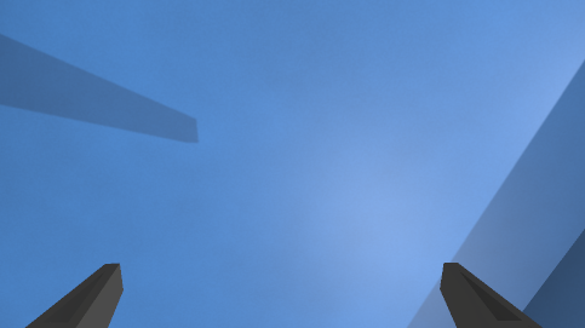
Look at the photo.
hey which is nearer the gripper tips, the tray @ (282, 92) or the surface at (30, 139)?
The tray @ (282, 92), it's closer.
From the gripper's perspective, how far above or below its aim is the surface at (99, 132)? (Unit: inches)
Shift 0.8 inches up to line up.
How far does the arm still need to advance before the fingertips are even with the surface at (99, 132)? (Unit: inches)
The surface at (99, 132): 1.8 inches.
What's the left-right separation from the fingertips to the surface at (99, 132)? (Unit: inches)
2.4 inches left, approximately.
